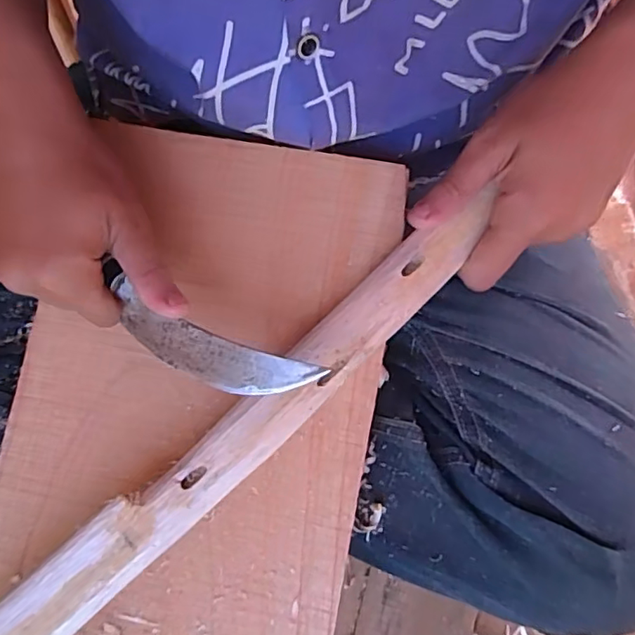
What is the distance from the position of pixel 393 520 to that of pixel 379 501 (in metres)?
0.012

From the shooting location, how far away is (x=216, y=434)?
10.59 inches

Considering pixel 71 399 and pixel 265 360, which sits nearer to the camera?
pixel 265 360

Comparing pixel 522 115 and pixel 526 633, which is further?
pixel 526 633

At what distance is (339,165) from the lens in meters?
0.325

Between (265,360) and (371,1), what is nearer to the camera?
(265,360)

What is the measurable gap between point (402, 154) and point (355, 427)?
0.177m

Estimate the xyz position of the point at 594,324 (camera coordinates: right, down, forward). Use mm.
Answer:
(153, 4, 320)

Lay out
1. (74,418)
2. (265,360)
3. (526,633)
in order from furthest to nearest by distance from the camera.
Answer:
1. (526,633)
2. (74,418)
3. (265,360)

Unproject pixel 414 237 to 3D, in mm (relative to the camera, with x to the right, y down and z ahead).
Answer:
(51, -42, 300)

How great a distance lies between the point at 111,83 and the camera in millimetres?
387

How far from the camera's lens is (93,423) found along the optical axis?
0.302 m

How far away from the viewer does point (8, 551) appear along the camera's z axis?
0.951 feet

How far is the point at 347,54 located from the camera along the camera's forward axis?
29.0 cm

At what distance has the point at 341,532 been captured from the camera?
11.35 inches

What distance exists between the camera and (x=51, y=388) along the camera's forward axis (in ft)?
0.997

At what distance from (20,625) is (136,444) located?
0.333 feet

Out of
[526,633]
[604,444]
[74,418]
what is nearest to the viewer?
[604,444]

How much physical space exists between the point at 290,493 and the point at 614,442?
0.162m

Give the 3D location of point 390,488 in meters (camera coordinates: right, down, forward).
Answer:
(0.039, 0.094, 0.301)

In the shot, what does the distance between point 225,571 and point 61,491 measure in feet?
0.340

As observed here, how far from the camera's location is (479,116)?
1.161 ft

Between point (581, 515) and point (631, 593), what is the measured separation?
0.135ft
